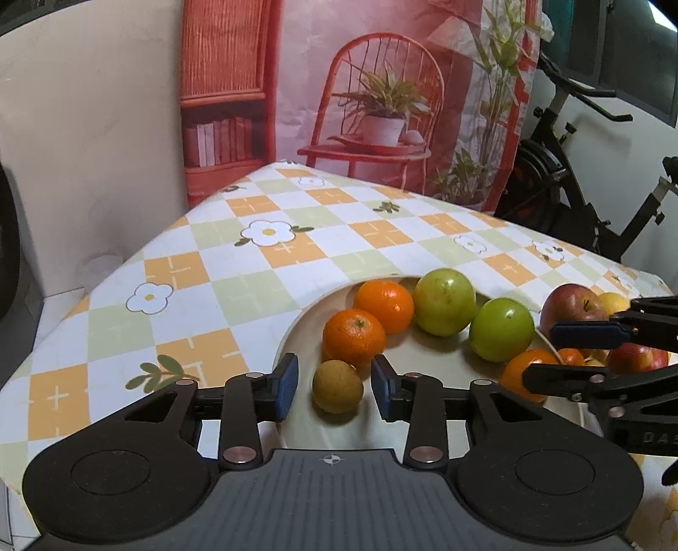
### For this image, determine the depth of the small brown fruit at (337, 386).
15.5 cm

### For this image, determine the depth of the plate at (305, 339).
18.8 cm

### For this image, determine the depth of the spot at (93, 328).
19.0 cm

### For this image, determine the depth of the spot at (487, 365).
20.1 cm

### For this image, determine the depth of the spot at (326, 396).
15.5 cm

### For this image, determine the depth of the spot at (528, 55).
80.7 cm

